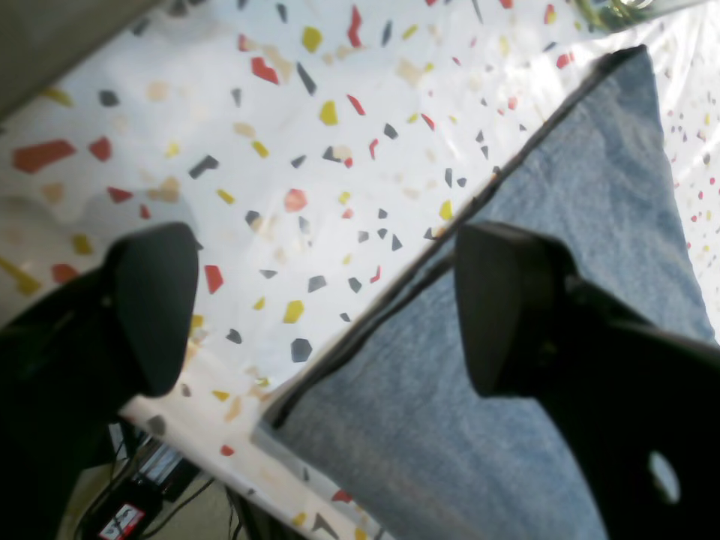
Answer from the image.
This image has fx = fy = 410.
what's the real distance point (106, 215) to point (112, 122)
[m] Answer: My estimate is 0.040 metres.
Depth estimate for the t-shirt at (559, 196), please. [m] Answer: That's 0.320 metres.
